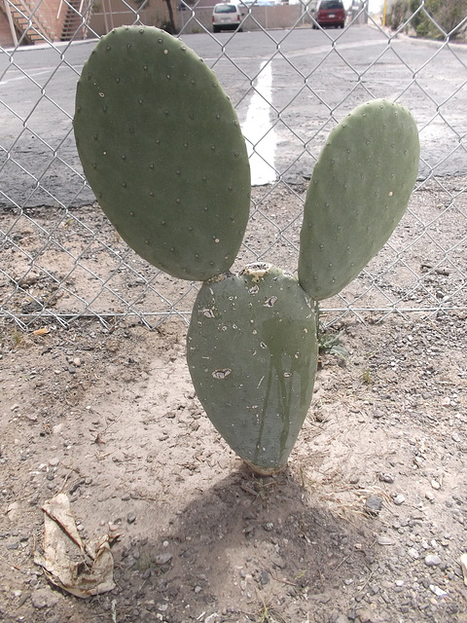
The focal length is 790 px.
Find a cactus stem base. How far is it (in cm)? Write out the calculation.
Pixel: (264, 469)
Opposite edges: (245, 464), (282, 471)
Size in pixels = √((282 - 245)² + (471 - 464)²) = 38 px
Actual size ≈ 5.1 cm
Depth = focal length × actual size / size in pixels = 790 × 5.1 / 38 = 106.0 cm
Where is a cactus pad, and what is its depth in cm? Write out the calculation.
Pixel: (163, 151)
Opposite edges: (117, 28), (208, 277)
Size in pixels = √((208 - 117)² + (277 - 28)²) = 265 px
Actual size ≈ 29.9 cm
Depth = focal length × actual size / size in pixels = 790 × 29.9 / 265 = 89.1 cm
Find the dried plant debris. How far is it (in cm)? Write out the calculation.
Pixel: (73, 553)
Opposite edges: (44, 504), (98, 594)
Size in pixels = √((98 - 44)² + (594 - 504)²) = 105 px
Actual size ≈ 13.3 cm
Depth = focal length × actual size / size in pixels = 790 × 13.3 / 105 = 100.1 cm
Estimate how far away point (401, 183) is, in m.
1.02
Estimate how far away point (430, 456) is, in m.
1.16
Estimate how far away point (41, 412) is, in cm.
125.8
